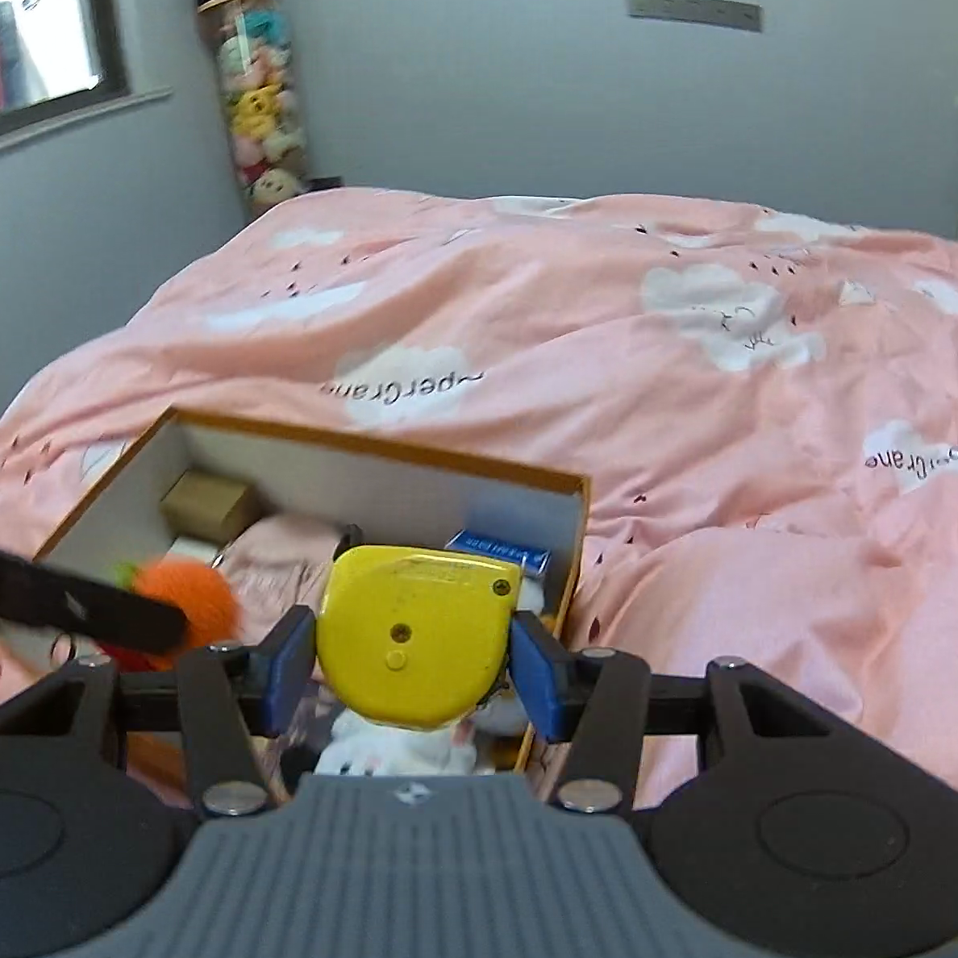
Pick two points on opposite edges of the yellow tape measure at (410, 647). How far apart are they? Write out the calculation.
Physical size ≈ 4.4 cm
Edge pixels: (396, 725), (429, 549)
Size in pixels = √((429 − 396)² + (725 − 549)²) = 179 px
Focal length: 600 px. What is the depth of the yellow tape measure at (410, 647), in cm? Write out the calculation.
Depth = focal length × physical size ÷ size in pixels = 600 × 4.4 ÷ 179 = 14.7 cm
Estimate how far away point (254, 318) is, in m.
0.614
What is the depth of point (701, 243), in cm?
74.3
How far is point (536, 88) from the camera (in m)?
1.532
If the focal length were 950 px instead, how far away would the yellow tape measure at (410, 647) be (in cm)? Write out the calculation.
Depth = focal length × physical size ÷ size in pixels = 950 × 4.4 ÷ 179 = 23.4 cm
